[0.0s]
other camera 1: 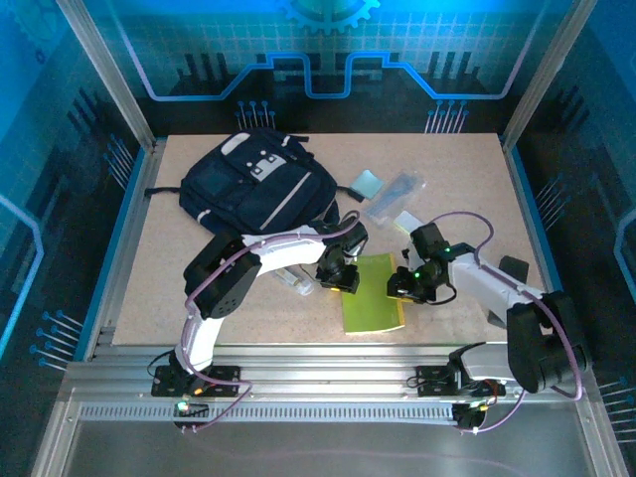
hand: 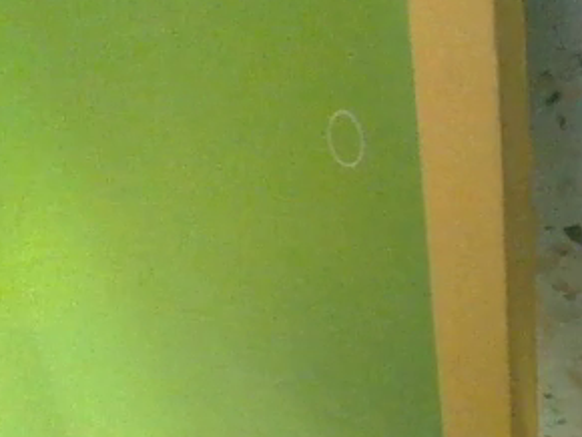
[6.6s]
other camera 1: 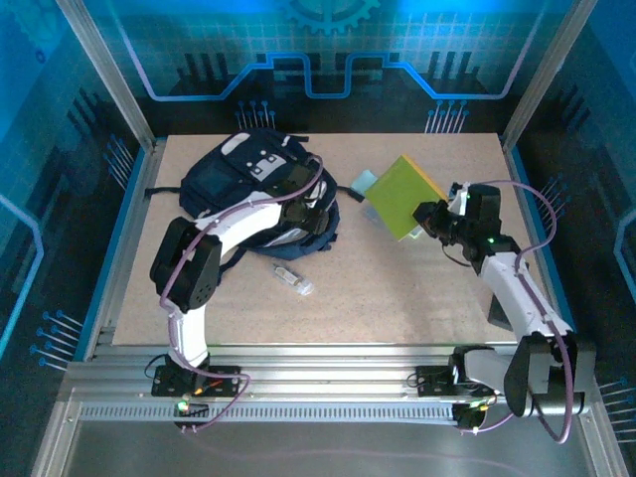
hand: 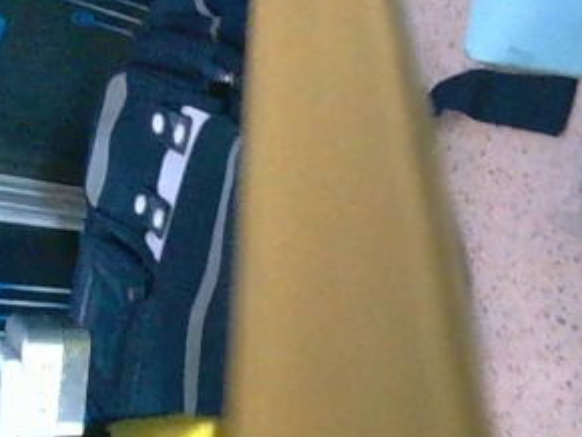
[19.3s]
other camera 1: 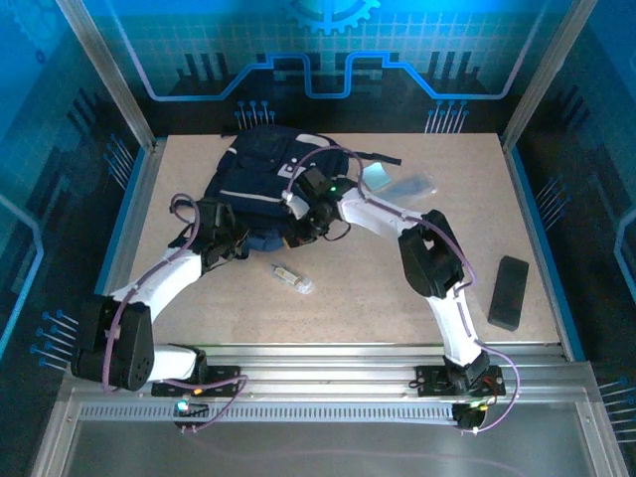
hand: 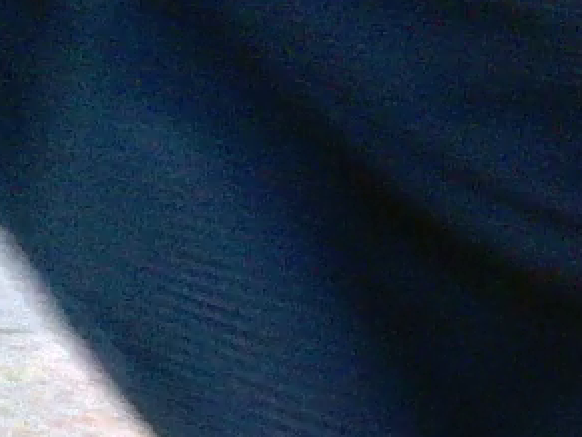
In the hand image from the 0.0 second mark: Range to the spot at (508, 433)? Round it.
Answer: about 3 inches
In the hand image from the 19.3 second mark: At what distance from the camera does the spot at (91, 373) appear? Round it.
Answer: about 10 inches
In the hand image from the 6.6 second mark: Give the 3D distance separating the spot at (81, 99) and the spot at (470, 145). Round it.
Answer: about 21 inches
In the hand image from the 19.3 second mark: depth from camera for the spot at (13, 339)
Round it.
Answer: about 11 inches
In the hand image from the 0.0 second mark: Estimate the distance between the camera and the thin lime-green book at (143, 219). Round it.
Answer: about 5 inches
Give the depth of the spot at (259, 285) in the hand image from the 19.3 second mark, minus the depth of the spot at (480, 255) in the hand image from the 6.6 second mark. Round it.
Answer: -10 inches
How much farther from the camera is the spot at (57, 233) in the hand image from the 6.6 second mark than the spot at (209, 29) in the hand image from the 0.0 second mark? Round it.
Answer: 34 inches
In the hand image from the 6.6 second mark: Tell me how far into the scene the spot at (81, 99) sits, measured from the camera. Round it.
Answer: about 32 inches
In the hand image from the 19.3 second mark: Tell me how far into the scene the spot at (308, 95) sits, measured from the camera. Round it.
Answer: about 4 inches
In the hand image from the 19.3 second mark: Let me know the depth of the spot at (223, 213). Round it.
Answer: about 4 inches
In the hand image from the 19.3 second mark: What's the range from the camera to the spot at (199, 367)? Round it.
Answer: about 4 inches
